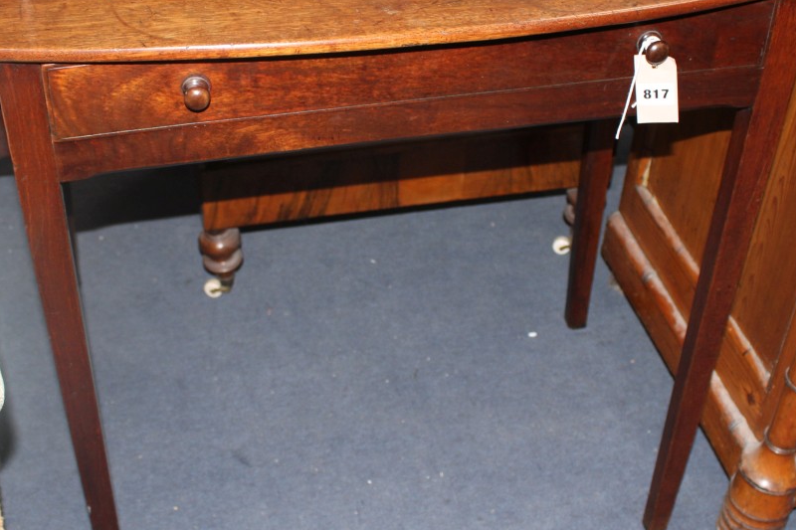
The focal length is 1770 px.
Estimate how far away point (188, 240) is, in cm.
241.5
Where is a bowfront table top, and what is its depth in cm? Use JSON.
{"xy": [369, 15], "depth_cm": 147.8}
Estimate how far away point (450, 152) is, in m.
2.232
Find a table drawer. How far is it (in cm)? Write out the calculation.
Pixel: (379, 78)
Endpoints: (51, 107), (762, 38)
Size in pixels = √((762 − 51)² + (107 − 38)²) = 714 px
Actual size ≈ 61.4 cm
Depth = focal length × actual size / size in pixels = 1770 × 61.4 / 714 = 152.2 cm
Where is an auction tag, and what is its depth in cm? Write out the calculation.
Pixel: (655, 90)
Endpoints: (645, 55), (658, 122)
Size in pixels = √((658 − 645)² + (122 − 55)²) = 68 px
Actual size ≈ 6.1 cm
Depth = focal length × actual size / size in pixels = 1770 × 6.1 / 68 = 158.8 cm
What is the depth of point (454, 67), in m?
1.535
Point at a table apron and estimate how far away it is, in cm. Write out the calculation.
Pixel: (381, 121)
Endpoints: (58, 156), (759, 77)
Size in pixels = √((759 − 58)² + (156 − 77)²) = 705 px
Actual size ≈ 61.9 cm
Depth = focal length × actual size / size in pixels = 1770 × 61.9 / 705 = 155.4 cm
